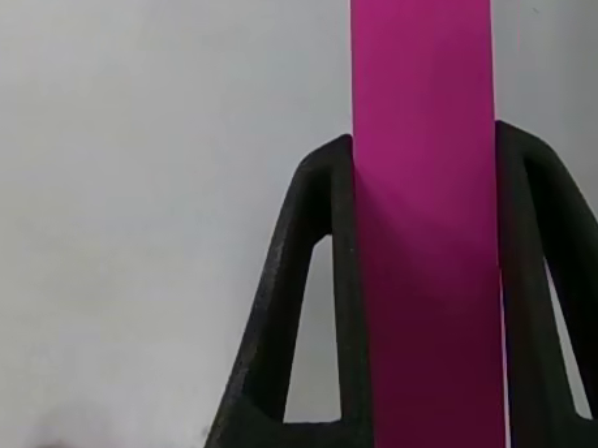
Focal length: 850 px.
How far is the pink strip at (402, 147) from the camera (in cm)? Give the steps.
Actual size: about 2.0 cm
Opposite edges: (353, 149), (494, 144)
Size in the image = sqrt((494 - 353)^2 + (149 - 144)^2) = 141 px
Depth = focal length * actual size / size in the image = 850 * 2.0 / 141 = 12.1 cm
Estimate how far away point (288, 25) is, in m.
0.179
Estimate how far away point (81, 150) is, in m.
0.180
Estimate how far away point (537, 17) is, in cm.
17.5
